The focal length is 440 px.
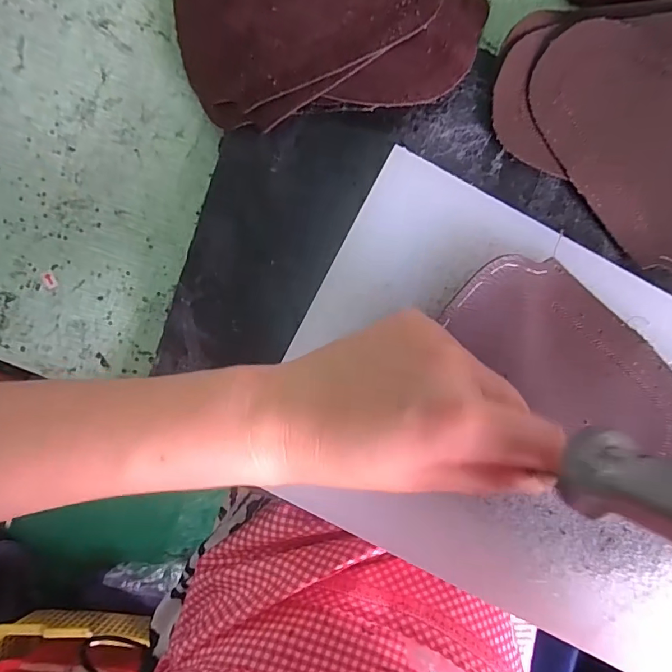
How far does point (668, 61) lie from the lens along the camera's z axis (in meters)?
0.246

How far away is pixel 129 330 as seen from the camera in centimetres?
30.3

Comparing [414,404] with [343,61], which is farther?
[343,61]

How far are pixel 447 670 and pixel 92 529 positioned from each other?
3.506 feet

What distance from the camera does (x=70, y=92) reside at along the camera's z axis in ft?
1.005

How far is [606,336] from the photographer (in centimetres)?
22.5

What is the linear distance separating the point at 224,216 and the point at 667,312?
0.256 meters

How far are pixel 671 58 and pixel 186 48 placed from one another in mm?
278

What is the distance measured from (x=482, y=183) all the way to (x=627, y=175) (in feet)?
0.271

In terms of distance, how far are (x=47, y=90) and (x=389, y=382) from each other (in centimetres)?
30.2

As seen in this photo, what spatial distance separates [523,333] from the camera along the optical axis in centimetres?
22.6

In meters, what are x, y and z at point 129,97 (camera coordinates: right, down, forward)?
(-0.130, -0.150, 0.305)

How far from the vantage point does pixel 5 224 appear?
1.006ft

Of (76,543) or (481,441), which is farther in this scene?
(76,543)

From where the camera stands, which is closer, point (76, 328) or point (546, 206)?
point (546, 206)

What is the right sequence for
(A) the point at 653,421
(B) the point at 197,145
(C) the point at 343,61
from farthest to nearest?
(B) the point at 197,145 → (C) the point at 343,61 → (A) the point at 653,421

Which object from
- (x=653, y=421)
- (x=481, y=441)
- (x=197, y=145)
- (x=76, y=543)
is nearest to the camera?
(x=481, y=441)

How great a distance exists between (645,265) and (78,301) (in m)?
0.355

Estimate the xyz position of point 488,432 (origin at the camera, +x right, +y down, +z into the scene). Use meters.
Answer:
(0.055, 0.035, 0.150)

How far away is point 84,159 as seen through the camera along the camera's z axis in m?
0.306

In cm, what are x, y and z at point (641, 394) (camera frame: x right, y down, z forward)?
(16.6, 3.2, 22.3)

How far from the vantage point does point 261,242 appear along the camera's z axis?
0.273 meters

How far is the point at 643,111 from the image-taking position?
9.84 inches
